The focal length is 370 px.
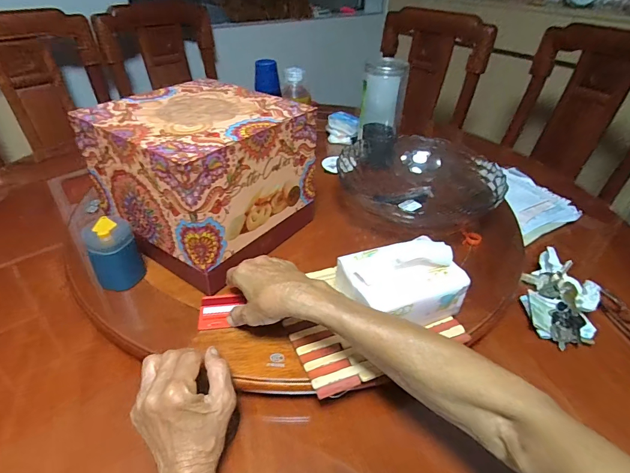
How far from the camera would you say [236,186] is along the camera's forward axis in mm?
454

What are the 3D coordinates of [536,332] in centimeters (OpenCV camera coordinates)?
(30.1, 13.0, 50.9)

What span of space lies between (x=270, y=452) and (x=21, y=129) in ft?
4.469

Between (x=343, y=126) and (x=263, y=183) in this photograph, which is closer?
(x=263, y=183)

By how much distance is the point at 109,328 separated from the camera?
47.9cm

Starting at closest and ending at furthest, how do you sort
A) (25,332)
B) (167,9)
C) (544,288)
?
(25,332), (544,288), (167,9)

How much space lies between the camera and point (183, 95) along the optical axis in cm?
55.4

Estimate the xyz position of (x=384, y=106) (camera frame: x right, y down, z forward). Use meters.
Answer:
(0.141, -0.262, 0.754)

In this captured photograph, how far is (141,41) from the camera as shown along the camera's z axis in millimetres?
1369

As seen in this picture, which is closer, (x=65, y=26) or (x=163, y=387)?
(x=163, y=387)

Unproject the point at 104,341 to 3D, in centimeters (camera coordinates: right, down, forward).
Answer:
(-26.5, 13.2, 47.1)

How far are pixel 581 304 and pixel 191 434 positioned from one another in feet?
1.729

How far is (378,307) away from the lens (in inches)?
16.21

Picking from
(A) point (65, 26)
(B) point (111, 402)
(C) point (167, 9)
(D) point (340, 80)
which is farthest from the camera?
(D) point (340, 80)

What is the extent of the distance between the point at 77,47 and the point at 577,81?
1.669m

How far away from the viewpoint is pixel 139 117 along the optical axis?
475 millimetres

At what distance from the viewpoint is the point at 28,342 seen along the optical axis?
47.3 centimetres

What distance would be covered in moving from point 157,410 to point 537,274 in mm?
565

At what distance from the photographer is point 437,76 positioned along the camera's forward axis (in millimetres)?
1440

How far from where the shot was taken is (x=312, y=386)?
0.388 m

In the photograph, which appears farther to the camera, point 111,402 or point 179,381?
point 111,402

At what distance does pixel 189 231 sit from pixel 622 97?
1342 mm

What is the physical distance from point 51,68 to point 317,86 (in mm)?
1085
